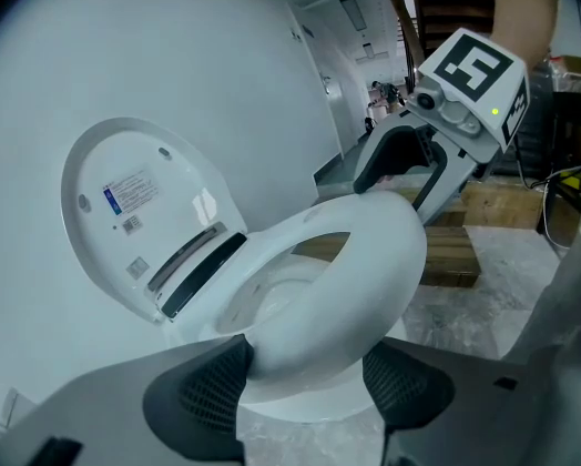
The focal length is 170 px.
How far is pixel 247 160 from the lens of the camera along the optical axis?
0.80m

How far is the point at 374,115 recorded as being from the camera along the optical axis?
13.161 ft

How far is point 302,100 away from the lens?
4.007ft

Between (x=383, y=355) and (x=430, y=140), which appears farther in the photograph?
(x=430, y=140)

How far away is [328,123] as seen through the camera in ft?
5.37

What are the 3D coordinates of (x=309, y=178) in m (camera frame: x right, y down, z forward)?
(0.145, -0.426, 1.274)

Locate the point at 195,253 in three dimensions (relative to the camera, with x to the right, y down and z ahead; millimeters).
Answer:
(-291, 57, 479)

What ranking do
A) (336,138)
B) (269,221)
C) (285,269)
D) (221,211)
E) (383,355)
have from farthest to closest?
(336,138) → (269,221) → (221,211) → (285,269) → (383,355)

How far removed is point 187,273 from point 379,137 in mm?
479

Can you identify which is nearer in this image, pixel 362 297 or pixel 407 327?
pixel 362 297

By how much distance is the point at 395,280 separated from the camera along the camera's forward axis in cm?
7.3

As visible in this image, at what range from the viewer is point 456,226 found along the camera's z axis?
656 millimetres

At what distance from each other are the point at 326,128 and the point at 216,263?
1737 millimetres

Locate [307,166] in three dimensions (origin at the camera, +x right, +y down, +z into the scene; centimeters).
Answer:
(12.6, -50.7, 125.3)

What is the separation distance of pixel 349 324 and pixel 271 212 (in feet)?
2.88

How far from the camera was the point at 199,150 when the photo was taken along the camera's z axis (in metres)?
0.59

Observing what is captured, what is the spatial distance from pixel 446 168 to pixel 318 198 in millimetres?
1285

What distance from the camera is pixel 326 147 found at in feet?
5.14

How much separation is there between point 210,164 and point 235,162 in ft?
0.97

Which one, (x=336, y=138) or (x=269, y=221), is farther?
(x=336, y=138)

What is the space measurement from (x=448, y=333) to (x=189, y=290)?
85.8 centimetres

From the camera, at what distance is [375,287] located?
7.3 cm

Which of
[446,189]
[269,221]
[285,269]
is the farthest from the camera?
[269,221]
